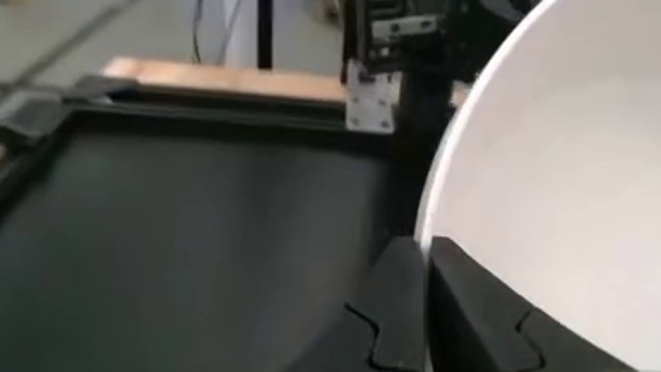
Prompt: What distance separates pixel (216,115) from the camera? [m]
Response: 0.604 metres

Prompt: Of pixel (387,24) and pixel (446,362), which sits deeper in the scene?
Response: pixel (387,24)

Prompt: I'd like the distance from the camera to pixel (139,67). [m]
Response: 0.704 metres

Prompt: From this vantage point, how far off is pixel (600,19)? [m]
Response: 0.120 metres

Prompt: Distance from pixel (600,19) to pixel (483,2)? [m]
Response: 0.211 metres

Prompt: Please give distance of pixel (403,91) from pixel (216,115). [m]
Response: 0.201 metres

